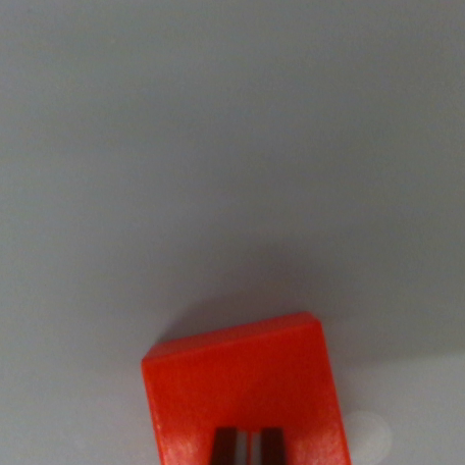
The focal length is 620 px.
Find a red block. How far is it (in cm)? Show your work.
Location: (252, 377)
Opposite edges: (155, 430), (334, 391)
Span in pixels = √((334 - 155)² + (430 - 391)²) = 183 px
True span ≈ 4.3 cm
Depth = focal length × true span / span in pixels = 620 × 4.3 / 183 = 14.6 cm
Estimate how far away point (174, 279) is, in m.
0.168
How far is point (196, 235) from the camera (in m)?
0.168
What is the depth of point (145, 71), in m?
0.165
